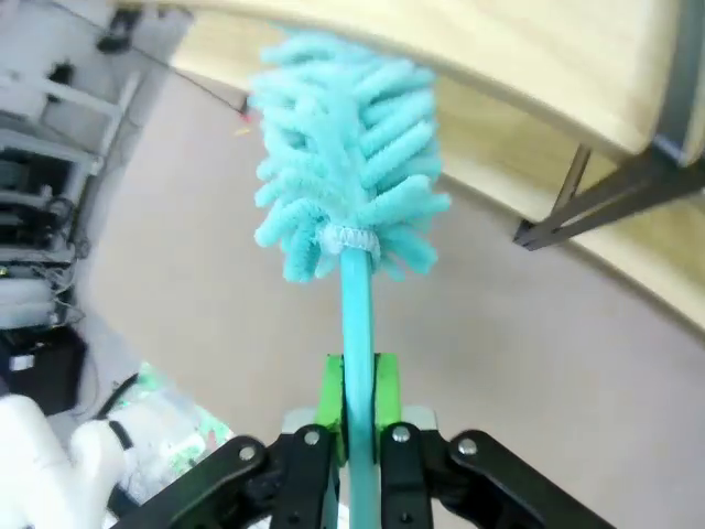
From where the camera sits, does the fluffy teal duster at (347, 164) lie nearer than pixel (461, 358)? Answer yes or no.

Yes

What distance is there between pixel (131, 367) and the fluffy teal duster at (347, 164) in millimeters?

~1988 mm

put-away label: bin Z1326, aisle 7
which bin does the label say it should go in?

bin Z1326

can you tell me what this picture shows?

a robot-style gripper with black arms and green pads holds a fluffy teal duster upright above a plain floor, with pale wooden surfaces and some equipment around it.

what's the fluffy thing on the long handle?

a teal duster

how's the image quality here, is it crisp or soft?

it's bright but a bit soft and blurry, especially in the background.

